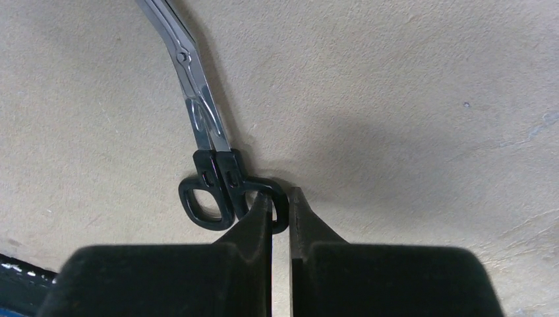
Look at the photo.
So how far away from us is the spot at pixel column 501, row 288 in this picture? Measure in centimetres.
about 17 centimetres
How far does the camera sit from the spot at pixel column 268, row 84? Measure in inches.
about 5 inches
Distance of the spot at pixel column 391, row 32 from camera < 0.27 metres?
yes
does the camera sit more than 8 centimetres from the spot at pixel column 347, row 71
yes
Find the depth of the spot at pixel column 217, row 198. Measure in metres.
about 0.15 metres
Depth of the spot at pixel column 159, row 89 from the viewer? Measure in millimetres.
about 132 millimetres
